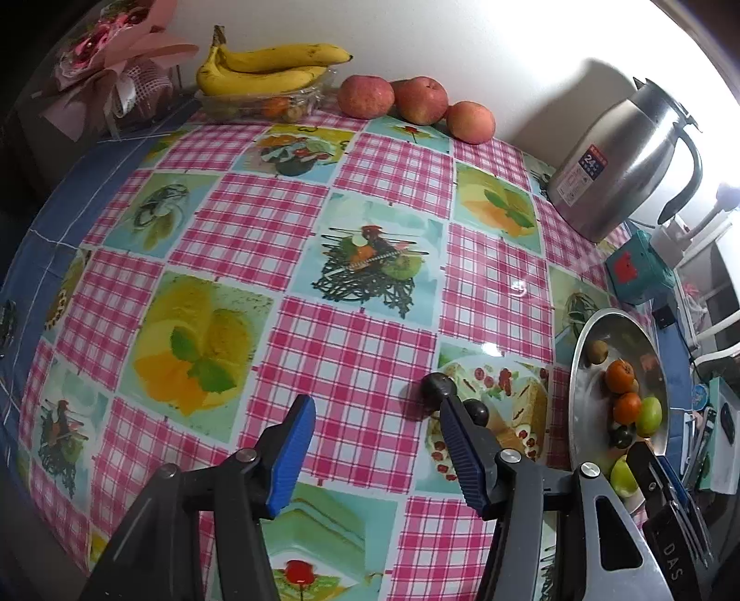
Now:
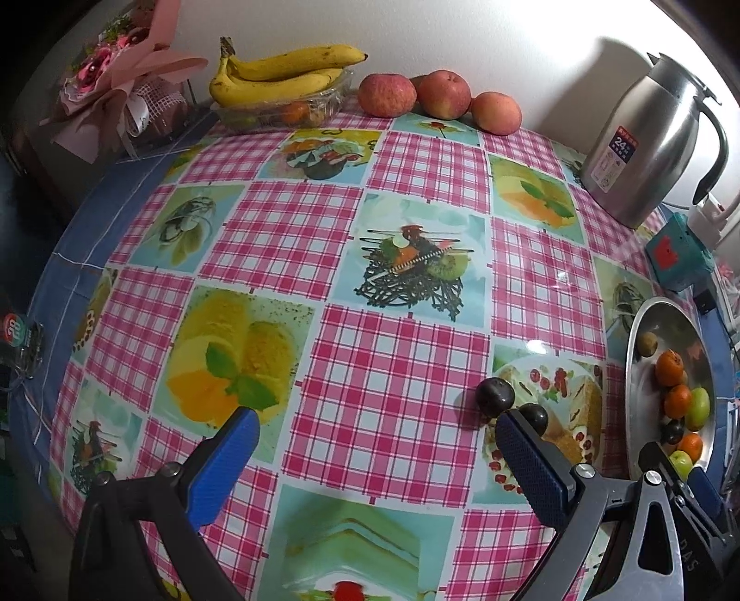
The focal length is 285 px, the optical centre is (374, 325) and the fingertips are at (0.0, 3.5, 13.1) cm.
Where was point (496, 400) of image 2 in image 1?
[438, 393]
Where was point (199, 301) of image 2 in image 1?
[167, 286]
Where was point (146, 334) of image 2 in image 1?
[115, 315]
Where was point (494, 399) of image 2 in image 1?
[436, 393]
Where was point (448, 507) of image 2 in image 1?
[392, 493]
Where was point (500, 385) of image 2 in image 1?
[443, 380]
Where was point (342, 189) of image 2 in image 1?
[309, 187]
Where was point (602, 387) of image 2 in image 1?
[548, 389]
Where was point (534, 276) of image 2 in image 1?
[487, 281]
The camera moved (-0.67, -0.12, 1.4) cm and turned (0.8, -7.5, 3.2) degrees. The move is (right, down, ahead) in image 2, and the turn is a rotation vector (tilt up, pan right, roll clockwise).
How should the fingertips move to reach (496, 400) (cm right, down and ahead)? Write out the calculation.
Match in image 1: (438, 393)
Lens distortion: too large to triangulate
Estimated depth ≈ 15.8 cm
Right of the camera ≈ 7.4 cm
Down from the camera ≈ 4.5 cm
Offset = (right, down, depth) - fingertips = (7.4, 4.5, 15.8) - (0.0, 3.5, 13.1) = (7.4, 1.0, 2.7) cm
If I closed now, would that point be between the fingertips? no
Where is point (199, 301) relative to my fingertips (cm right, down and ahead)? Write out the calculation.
Match in image 1: (167, 286)
Lens distortion: too large to triangulate
Estimated depth ≈ 19.9 cm
Right of the camera ≈ -14.3 cm
Down from the camera ≈ -2.0 cm
Offset = (right, down, depth) - fingertips = (-14.3, -2.0, 19.9) - (0.0, 3.5, 13.1) = (-14.3, -5.5, 6.8) cm
If I closed now, would that point be between the fingertips? no
